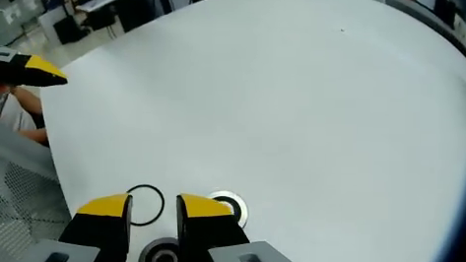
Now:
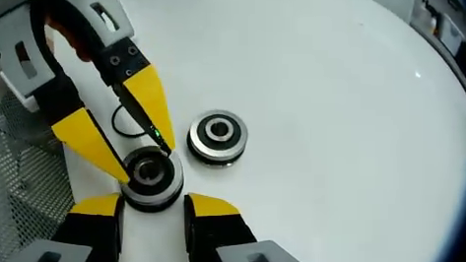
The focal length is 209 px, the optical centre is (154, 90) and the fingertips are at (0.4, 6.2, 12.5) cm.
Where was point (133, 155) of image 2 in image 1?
[150, 246]
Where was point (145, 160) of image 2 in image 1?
[161, 252]
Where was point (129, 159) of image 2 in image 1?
[146, 250]
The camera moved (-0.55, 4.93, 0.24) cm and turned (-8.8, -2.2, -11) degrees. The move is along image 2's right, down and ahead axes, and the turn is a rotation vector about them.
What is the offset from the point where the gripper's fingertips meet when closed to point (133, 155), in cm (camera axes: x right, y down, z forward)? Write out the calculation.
Match in image 1: (150, 246)
Lens distortion: too large to triangulate
Depth by eye ≈ 13.6 cm
Right of the camera = (x - centre x) · depth / focal length = (133 - 154) · 13.6 / 209 = -1.4 cm
Down from the camera = (y - centre y) · depth / focal length = (155 - 90) · 13.6 / 209 = 4.2 cm
From the fingertips = (right, down, depth) - fingertips = (-1.4, 4.2, 13.6) - (0.4, 6.2, 12.5) = (-1.8, -2.0, 1.1) cm
Between the fingers? no
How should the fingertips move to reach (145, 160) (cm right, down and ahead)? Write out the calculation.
Match in image 1: (161, 252)
Lens distortion: too large to triangulate
Depth by eye ≈ 13.2 cm
Right of the camera = (x - centre x) · depth / focal length = (145 - 154) · 13.2 / 209 = -0.6 cm
Down from the camera = (y - centre y) · depth / focal length = (160 - 90) · 13.2 / 209 = 4.4 cm
From the fingertips = (right, down, depth) - fingertips = (-0.6, 4.4, 13.2) - (0.4, 6.2, 12.5) = (-1.0, -1.8, 0.7) cm
Between the fingers? maybe
